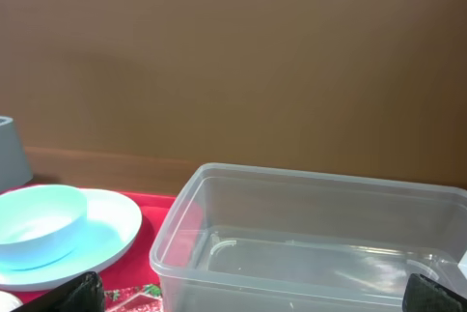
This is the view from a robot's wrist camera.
Which side of the frame, left or right, is free of the light blue plate near column 114, row 212?
right
With the gripper at the image centre, which of its sides is more likely to bump the pale blue bowl near column 23, row 228, right or left?
left
Tapping the red tray near column 128, row 273 on its right edge sends it which way, toward the centre or away from the centre of the image?
away from the centre
